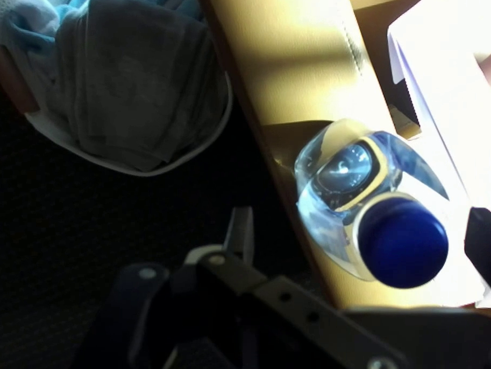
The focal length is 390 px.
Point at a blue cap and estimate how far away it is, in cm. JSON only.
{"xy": [401, 232], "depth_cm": 13.0}
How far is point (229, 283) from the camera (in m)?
0.105
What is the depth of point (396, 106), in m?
0.356
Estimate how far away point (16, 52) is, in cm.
63.2
